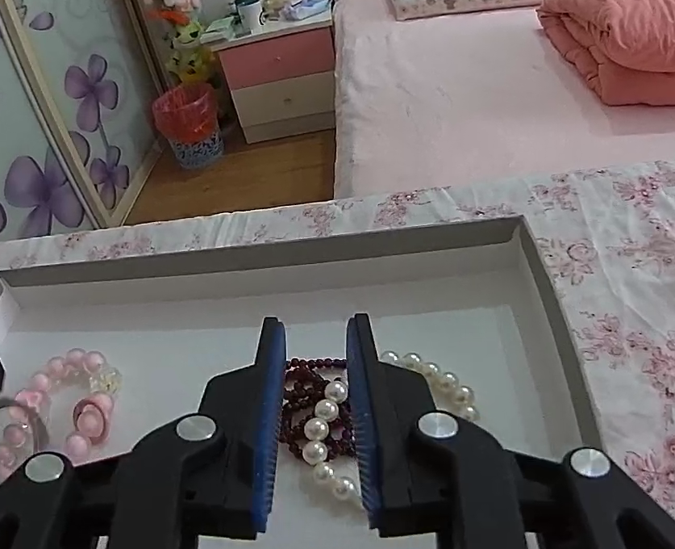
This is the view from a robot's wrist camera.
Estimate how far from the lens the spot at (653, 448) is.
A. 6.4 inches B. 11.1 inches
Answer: A
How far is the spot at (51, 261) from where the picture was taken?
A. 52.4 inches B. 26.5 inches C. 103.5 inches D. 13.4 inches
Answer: D
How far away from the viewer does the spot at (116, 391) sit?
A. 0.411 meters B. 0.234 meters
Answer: B
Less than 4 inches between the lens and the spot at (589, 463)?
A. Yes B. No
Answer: A
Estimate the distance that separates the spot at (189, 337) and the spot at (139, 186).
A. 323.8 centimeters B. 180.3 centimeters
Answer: B
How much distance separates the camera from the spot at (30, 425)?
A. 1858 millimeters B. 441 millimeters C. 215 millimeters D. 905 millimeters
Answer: C
